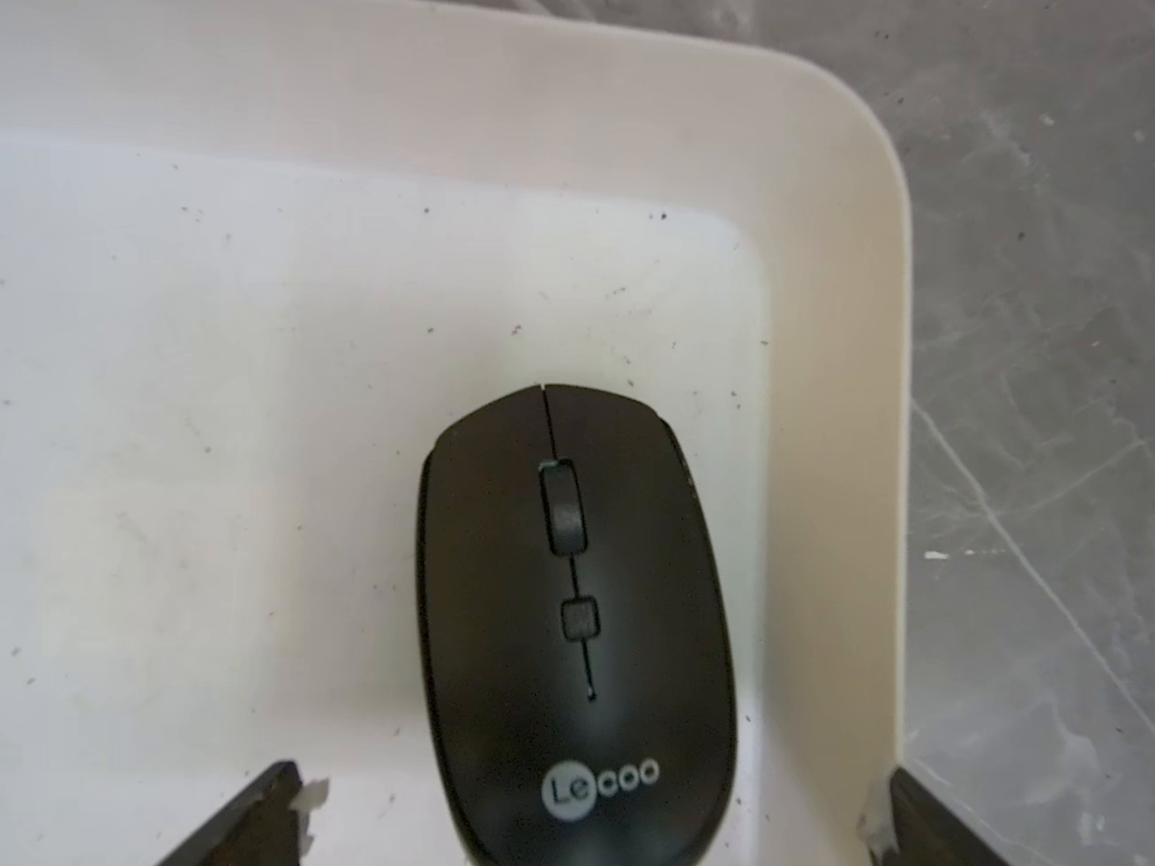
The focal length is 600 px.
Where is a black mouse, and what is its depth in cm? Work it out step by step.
Pixel: (579, 675)
Edges: (424, 666), (726, 634)
Size in the image = √((726 - 424)² + (666 - 634)²) = 304 px
Physical size ≈ 5.4 cm
Distance = focal length · physical size / size in the image = 600 · 5.4 / 304 = 10.7 cm
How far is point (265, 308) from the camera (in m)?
0.131
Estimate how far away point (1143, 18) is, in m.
0.162
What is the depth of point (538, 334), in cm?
13.7
